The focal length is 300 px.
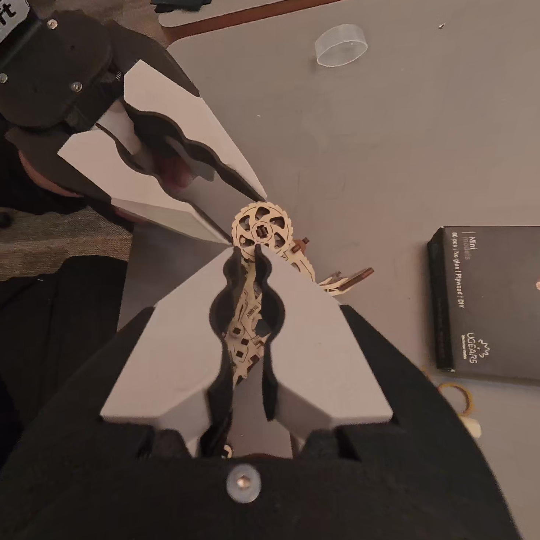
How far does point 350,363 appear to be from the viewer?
77 mm

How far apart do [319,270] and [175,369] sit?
17.6 centimetres

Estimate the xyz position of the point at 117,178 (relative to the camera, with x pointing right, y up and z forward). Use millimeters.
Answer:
(-79, 46, 148)

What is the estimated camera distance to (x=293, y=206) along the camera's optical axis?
0.845ft

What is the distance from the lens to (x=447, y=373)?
0.199 meters

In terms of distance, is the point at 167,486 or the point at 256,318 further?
the point at 256,318

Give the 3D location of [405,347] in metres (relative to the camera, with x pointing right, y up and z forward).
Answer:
(0.090, -0.053, 0.208)

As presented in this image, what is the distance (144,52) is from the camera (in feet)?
0.523

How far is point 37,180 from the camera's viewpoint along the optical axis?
0.210m

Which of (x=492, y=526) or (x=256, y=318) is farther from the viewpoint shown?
(x=256, y=318)

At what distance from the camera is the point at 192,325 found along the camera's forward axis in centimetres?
8.5

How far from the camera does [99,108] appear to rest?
164 millimetres

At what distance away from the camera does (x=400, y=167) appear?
9.98 inches

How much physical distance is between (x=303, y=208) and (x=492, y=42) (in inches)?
8.58

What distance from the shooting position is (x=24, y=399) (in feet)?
0.759

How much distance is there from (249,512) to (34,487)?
0.125 ft

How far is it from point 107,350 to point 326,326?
0.061 meters

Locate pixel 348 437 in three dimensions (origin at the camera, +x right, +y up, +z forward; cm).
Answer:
(1.5, -3.4, 6.1)

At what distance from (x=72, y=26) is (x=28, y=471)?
21.0 cm

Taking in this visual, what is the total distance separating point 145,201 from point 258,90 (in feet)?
0.731
